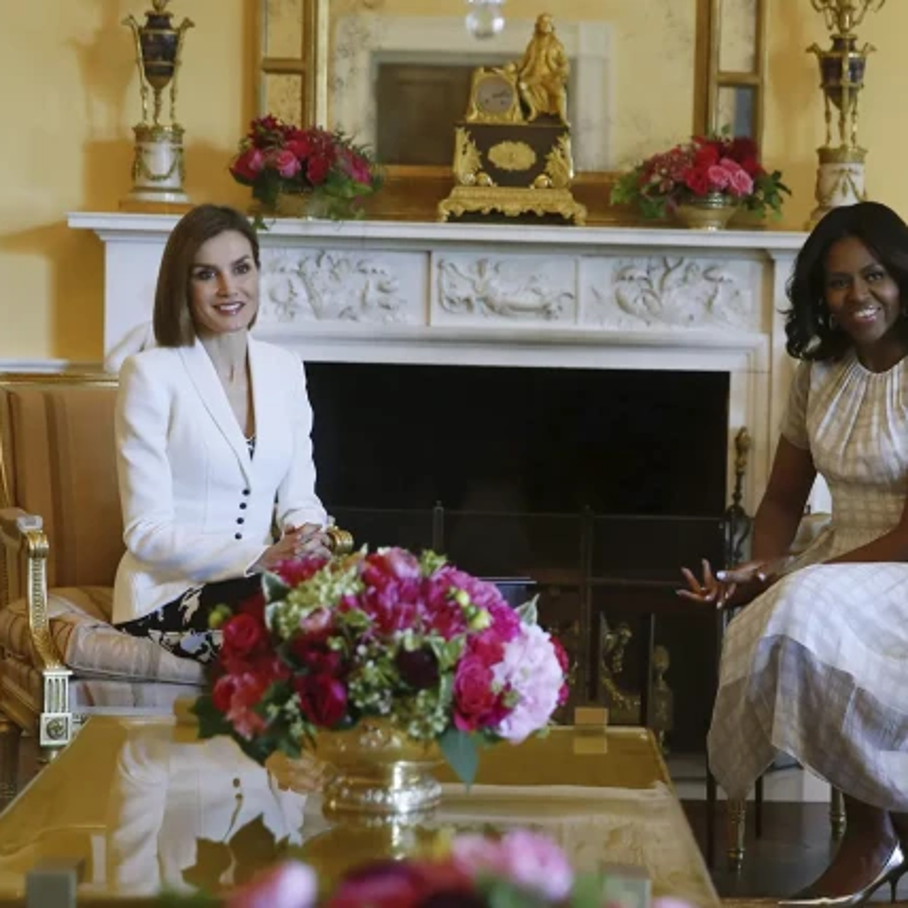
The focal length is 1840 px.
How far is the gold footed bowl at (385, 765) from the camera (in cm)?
245.9
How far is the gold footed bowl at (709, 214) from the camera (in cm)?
487.1
